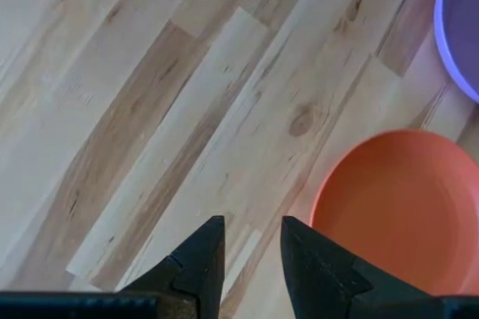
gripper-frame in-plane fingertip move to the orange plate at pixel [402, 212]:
Right by 0.166 meters, down by 0.089 meters.
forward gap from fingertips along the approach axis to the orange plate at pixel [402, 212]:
0.191 meters.
